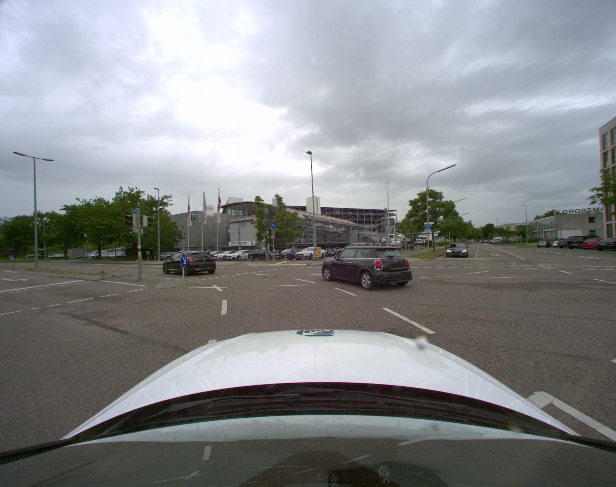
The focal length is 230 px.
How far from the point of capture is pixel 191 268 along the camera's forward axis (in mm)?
12186

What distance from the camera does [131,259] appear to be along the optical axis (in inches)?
1543

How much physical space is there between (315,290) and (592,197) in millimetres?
32571

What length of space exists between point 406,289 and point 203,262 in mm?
10342

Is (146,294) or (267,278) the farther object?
(267,278)

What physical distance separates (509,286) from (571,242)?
40.3 meters

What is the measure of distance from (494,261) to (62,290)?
24.8m

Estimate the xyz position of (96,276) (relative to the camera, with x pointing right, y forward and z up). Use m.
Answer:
(-12.06, 12.85, -1.89)

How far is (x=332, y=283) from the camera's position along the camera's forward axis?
29.4 feet

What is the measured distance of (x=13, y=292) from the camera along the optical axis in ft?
32.0

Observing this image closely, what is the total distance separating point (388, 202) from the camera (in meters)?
27.6

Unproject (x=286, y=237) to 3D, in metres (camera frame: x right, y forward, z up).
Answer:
(-2.56, 23.35, 0.50)

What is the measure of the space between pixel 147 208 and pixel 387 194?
43298 mm

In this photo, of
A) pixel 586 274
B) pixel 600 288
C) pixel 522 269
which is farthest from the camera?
pixel 522 269

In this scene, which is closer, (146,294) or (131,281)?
(146,294)

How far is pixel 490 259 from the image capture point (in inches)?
762

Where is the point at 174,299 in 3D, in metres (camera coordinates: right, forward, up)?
(-4.10, 6.87, -1.70)

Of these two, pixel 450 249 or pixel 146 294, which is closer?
pixel 146 294

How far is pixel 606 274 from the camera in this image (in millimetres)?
9228

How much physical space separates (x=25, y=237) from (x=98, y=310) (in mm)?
90199

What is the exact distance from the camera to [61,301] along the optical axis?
7.41 m

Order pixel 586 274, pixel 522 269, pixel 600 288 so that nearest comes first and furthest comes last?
pixel 600 288, pixel 586 274, pixel 522 269

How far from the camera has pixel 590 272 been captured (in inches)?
388
